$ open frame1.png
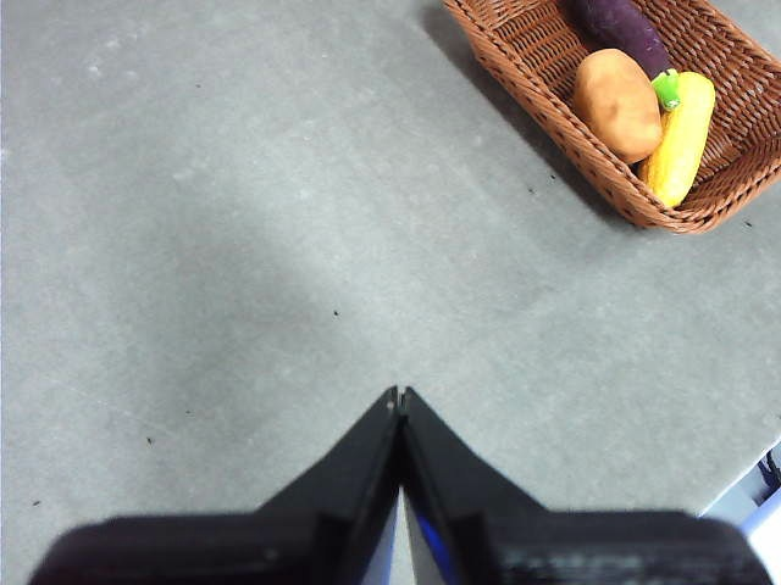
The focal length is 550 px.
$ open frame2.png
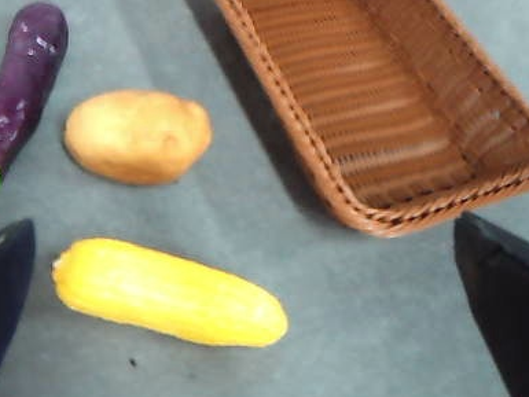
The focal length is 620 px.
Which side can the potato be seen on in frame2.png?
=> left
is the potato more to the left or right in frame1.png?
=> right
